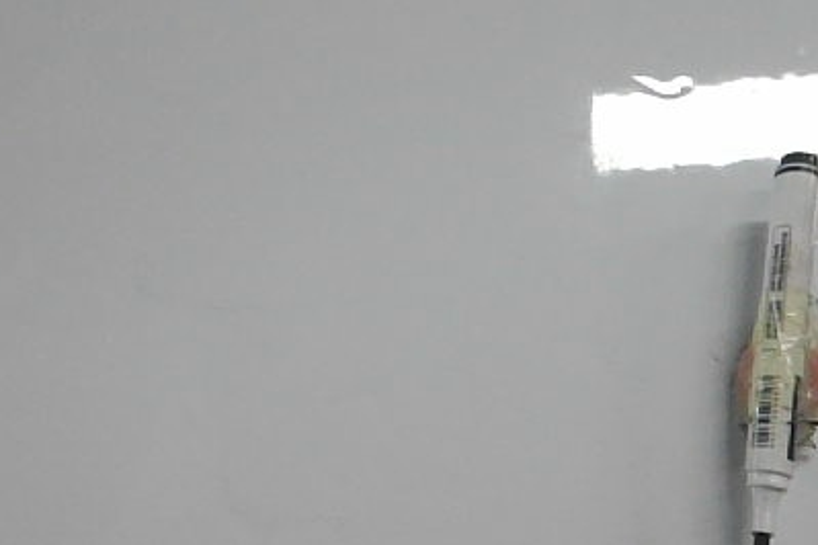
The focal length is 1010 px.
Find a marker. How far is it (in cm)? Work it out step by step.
Position in the image: (780, 378)
Opposite edges: (782, 158), (782, 498)
Span in the image = 498 − 158 = 340 px
Physical span ≈ 11.7 cm
Depth = focal length × physical span / span in the image = 1010 × 11.7 / 340 = 34.8 cm
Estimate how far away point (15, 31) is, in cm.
40.5
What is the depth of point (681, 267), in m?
0.36
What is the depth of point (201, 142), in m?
0.39
